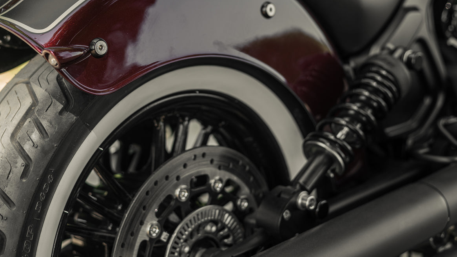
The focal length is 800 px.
Please verify whether the lens is less than 1.9 metres from the brake rotor.
Answer:
Yes
From this vantage point, how far off is the black coil spring? (in m) Reply in plain English.
Answer:
The camera is 1.32 metres from the black coil spring.
How much distance separates the camera from the spoke wheel? (in m) Reply in plain English.
Answer:
Around 1.21 metres.
which one is more distant the surface at (432, 182) or the surface at (35, 195)
Reply in plain English.
Answer:
The surface at (432, 182) is further away.
what depth is the surface at (21, 7) at
(in m) Reply in plain English.
Answer:
Its depth is about 1.14 metres.
At what distance from the camera does the surface at (103, 85) appear? (in m) Reply in plain English.
Answer:
It's about 1.10 metres away.
